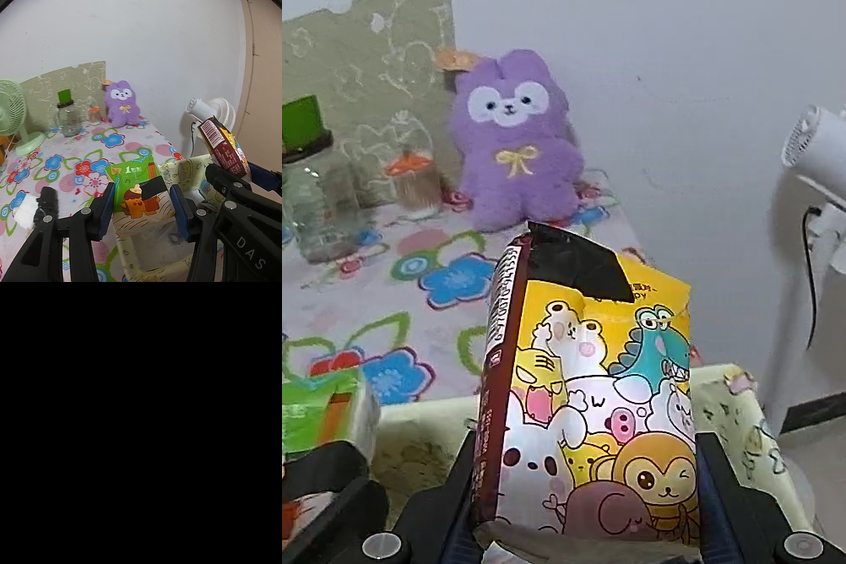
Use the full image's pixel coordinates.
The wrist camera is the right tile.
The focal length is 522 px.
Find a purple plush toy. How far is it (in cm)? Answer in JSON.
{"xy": [516, 143], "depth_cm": 53.1}
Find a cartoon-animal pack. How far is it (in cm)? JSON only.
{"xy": [596, 404], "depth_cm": 10.1}
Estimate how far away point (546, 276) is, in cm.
11.5
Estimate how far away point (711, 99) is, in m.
0.665
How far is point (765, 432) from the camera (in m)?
0.193
